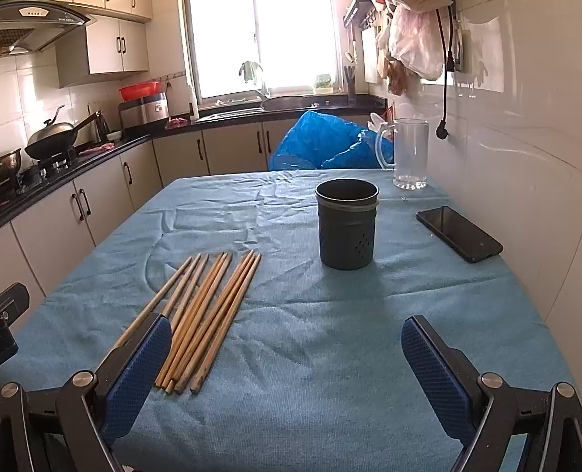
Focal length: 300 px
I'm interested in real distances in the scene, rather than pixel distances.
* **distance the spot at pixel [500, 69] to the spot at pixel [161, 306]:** 29.1 inches.
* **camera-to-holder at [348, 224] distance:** 13.9 inches.
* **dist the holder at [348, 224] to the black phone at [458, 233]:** 8.4 inches.
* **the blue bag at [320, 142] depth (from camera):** 39.1 inches.
